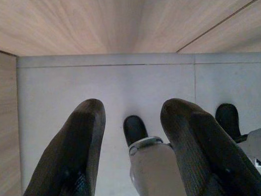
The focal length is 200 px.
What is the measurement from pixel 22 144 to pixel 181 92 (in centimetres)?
55.1

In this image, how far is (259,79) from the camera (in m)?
0.672

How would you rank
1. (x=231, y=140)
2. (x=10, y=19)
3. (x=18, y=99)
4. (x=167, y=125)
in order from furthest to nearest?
(x=18, y=99)
(x=10, y=19)
(x=167, y=125)
(x=231, y=140)

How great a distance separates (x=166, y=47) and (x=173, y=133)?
48.2 cm

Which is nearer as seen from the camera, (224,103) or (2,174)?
(2,174)

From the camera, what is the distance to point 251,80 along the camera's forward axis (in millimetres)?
671

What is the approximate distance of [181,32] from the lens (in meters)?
0.388

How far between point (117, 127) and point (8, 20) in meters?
0.454

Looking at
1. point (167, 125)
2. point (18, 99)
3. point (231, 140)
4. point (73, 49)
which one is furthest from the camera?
point (18, 99)

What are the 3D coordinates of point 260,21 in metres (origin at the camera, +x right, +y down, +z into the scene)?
(0.207, -0.123, 0.326)

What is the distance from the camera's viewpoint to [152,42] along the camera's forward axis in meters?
0.462

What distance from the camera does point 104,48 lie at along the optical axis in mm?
528

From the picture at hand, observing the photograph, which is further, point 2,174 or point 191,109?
point 2,174

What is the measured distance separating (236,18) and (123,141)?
48.3 cm

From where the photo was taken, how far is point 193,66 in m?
0.661

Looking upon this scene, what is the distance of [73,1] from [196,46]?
38.0 centimetres

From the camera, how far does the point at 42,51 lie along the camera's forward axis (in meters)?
0.549

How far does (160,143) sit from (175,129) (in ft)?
0.914

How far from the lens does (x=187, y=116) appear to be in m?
0.077

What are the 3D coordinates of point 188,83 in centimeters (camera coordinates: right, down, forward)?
(18.9, -4.9, 66.6)

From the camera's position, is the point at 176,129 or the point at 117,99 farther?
the point at 117,99

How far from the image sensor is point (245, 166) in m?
0.062

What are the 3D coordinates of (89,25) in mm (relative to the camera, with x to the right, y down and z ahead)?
(-67, -119, 324)
